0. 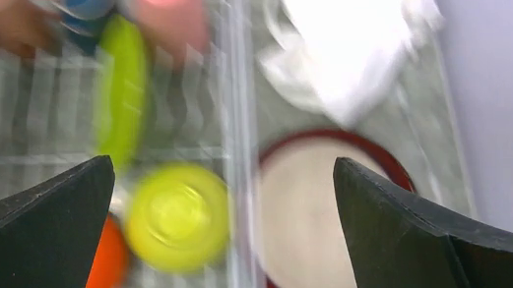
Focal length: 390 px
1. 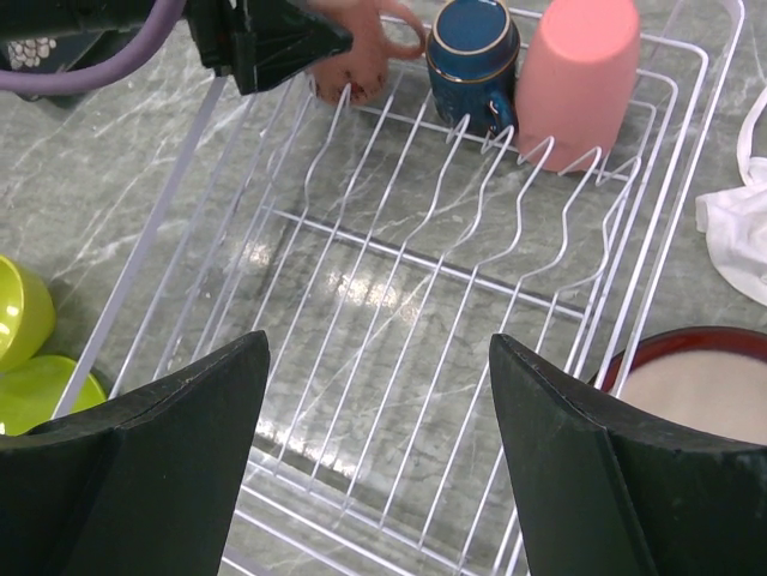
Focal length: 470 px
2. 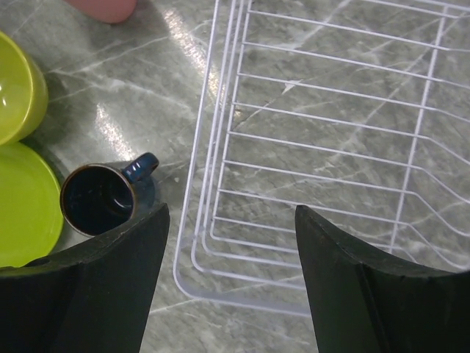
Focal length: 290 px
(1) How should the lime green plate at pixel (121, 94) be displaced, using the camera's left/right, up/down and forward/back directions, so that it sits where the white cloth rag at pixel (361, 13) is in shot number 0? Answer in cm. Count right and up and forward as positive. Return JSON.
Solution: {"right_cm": 25.9, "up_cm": 10.6, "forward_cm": 11.3}
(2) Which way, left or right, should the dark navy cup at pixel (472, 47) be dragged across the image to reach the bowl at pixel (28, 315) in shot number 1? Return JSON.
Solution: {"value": "left"}
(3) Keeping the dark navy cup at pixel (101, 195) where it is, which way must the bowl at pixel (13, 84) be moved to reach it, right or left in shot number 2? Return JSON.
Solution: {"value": "right"}
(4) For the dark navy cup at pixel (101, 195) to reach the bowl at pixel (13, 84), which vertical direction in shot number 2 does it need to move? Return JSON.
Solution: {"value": "up"}
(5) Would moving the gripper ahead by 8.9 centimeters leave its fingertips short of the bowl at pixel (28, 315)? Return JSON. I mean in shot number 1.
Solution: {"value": true}
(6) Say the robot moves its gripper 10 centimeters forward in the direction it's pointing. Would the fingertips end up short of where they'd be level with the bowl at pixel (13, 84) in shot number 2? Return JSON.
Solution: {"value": true}
